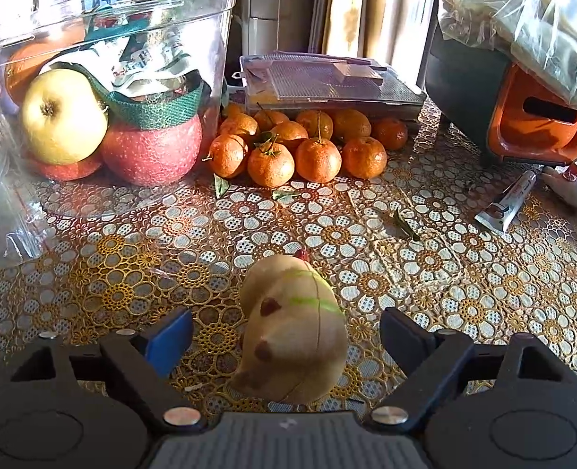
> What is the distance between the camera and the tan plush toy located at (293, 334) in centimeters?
13.0cm, roughly.
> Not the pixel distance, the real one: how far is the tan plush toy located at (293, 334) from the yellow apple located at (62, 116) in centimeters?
They're about 18.8cm apart.
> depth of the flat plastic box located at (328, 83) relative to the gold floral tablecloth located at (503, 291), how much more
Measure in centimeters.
10.7cm behind.
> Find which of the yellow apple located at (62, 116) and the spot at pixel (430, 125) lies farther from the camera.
The more distant is the spot at pixel (430, 125).
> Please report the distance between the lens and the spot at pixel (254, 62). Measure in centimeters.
Looks like 35.0cm.
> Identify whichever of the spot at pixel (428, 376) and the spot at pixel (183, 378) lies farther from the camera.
The spot at pixel (183, 378), by depth.
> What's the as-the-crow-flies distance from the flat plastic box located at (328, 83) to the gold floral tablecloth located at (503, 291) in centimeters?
24.0cm or so.
